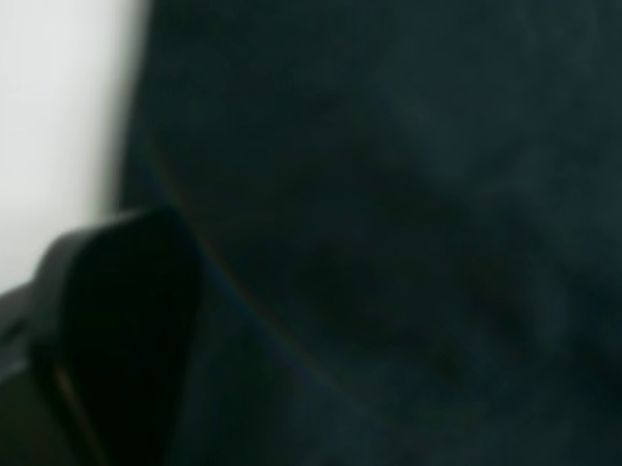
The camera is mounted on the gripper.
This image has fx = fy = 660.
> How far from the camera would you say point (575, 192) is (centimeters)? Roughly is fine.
19
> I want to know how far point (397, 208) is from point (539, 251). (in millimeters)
44
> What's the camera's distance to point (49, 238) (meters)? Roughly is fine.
0.21
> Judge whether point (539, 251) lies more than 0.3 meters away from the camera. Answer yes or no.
no
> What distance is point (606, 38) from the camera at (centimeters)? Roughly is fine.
19
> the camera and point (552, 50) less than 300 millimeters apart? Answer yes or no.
yes
